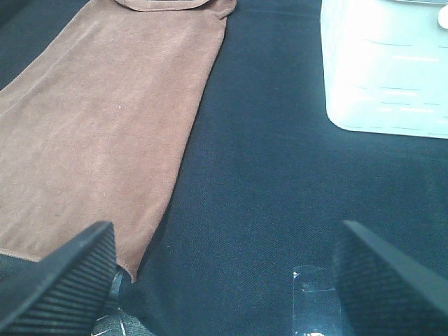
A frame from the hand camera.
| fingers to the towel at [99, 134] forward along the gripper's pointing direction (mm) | 353 |
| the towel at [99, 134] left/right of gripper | left |
